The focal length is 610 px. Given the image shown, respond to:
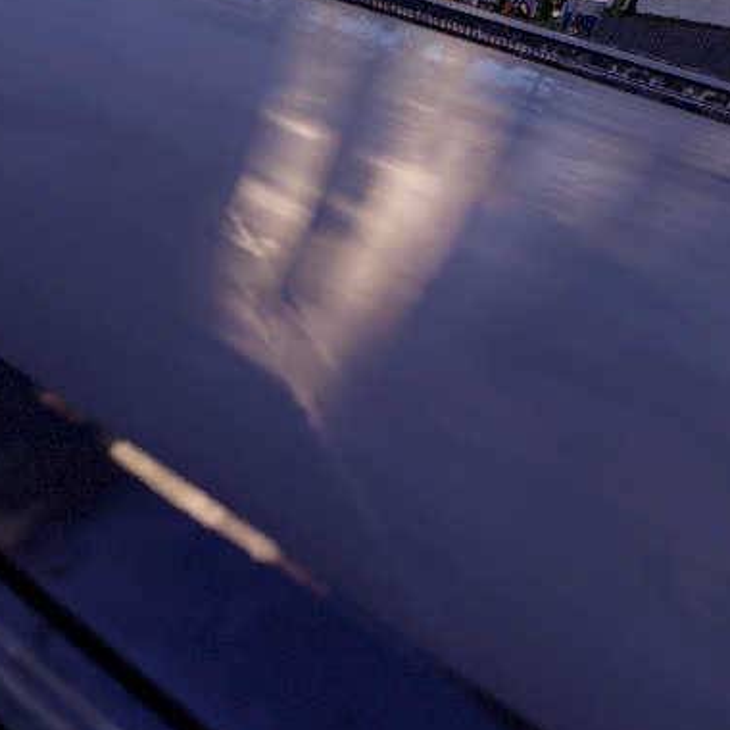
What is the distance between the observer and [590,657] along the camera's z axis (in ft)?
0.76

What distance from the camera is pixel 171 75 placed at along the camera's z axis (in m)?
0.78

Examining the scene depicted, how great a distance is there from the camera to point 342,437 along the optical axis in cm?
29

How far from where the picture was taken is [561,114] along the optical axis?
1.43m

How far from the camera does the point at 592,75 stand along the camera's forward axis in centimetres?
240

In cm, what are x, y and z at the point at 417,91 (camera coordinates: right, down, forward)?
(9, -52, 119)

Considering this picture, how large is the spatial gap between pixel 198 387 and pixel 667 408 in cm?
29

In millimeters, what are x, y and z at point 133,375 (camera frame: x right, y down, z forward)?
(-110, 5, 277)

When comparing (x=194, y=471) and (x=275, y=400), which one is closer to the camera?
(x=194, y=471)

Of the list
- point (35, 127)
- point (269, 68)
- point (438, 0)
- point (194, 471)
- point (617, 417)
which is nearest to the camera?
point (194, 471)

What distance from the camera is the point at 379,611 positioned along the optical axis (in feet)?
0.71

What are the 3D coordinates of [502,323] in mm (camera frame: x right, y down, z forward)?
(92, -29, 444)

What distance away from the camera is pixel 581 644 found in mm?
236

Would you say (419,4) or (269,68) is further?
(419,4)

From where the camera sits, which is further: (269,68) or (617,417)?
(269,68)

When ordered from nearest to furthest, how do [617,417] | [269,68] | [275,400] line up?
[275,400] < [617,417] < [269,68]

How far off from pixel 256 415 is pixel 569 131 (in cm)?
116

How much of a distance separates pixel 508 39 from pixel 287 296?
194 inches

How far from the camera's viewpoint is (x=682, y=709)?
0.23 m

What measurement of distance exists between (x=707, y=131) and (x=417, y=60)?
0.90 meters

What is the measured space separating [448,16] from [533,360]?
5031 millimetres

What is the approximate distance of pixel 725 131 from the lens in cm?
204

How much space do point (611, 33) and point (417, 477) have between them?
45583 millimetres
